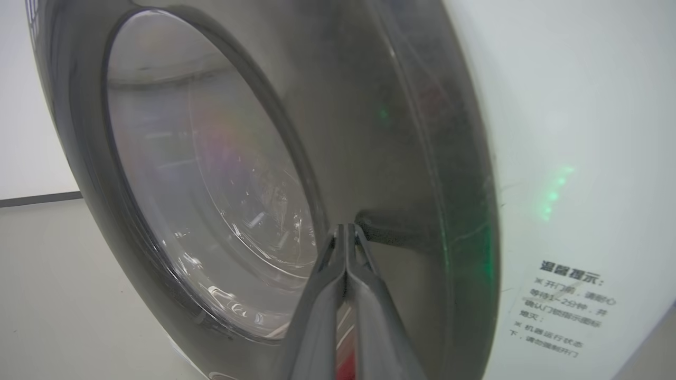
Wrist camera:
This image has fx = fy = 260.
The estimated depth of the spot at column 56, row 338 from the camera is 59.8 cm.
The depth of the spot at column 72, row 281 is 77.3 cm.
The nearer to the camera, of the spot at column 91, row 262 and the spot at column 93, row 368, is the spot at column 93, row 368.
